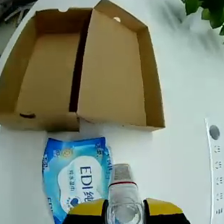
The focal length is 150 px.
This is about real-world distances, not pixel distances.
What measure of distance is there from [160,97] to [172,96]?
0.272 feet

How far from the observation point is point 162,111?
10.88 inches

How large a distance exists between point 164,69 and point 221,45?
16.88 inches

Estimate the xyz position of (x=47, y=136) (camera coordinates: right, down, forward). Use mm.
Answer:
(-127, 45, 277)

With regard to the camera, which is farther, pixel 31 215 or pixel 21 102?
pixel 21 102

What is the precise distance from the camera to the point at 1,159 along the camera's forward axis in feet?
0.803

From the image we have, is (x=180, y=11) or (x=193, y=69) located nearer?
(x=193, y=69)

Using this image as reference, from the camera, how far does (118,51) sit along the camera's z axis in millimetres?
314

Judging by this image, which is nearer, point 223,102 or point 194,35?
point 223,102

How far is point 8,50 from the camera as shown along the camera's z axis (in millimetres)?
352

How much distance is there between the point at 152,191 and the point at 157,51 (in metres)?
0.367

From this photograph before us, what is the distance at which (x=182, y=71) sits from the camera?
39.0cm

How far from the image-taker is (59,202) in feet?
0.654

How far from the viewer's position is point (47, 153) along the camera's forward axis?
226 mm

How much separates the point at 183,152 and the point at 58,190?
0.865 feet

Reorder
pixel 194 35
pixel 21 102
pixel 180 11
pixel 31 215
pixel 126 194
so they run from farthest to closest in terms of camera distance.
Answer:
1. pixel 180 11
2. pixel 194 35
3. pixel 21 102
4. pixel 31 215
5. pixel 126 194

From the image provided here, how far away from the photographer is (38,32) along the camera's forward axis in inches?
13.99

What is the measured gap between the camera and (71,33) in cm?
38.7

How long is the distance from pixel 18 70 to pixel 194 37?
58.8 centimetres

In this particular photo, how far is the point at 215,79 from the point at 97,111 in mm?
414

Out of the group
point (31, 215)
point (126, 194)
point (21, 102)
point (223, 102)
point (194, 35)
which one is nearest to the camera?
point (126, 194)

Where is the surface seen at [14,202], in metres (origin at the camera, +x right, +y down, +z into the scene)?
(-0.200, 0.166, 0.217)

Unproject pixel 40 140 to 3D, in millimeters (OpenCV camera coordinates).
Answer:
(-142, 51, 272)
